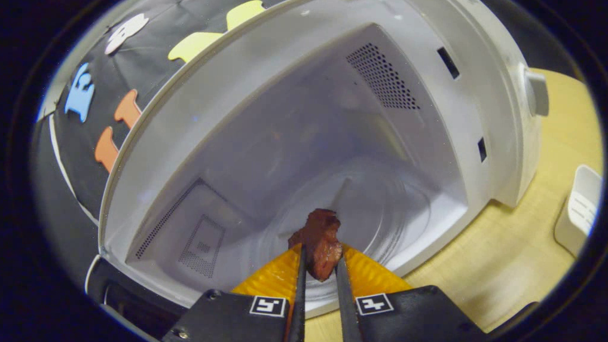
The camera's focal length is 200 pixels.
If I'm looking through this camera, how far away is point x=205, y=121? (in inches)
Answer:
2.8
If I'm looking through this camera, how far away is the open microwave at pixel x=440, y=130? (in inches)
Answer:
4.0
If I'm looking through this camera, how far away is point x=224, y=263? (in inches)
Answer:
8.4
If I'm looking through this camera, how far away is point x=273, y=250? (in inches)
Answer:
10.3
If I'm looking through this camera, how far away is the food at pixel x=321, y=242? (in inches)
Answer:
4.9
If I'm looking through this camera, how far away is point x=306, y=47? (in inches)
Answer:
2.5
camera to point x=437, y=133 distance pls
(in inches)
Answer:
4.2
